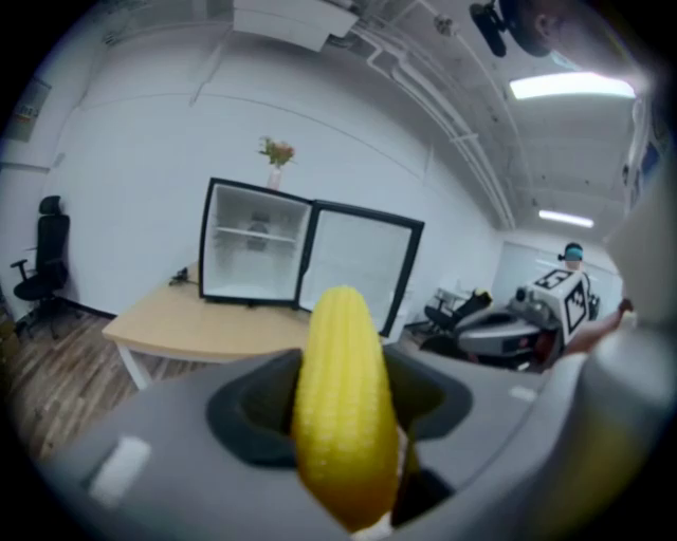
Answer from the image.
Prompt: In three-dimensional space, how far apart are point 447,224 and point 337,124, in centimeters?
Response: 214.5 cm

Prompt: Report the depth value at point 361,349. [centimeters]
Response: 10.1 cm

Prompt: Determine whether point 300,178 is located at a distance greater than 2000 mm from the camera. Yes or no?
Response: no

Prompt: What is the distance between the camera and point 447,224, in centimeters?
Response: 224.2 cm

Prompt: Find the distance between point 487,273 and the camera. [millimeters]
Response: 3735 mm

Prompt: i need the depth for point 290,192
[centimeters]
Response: 120.9 cm

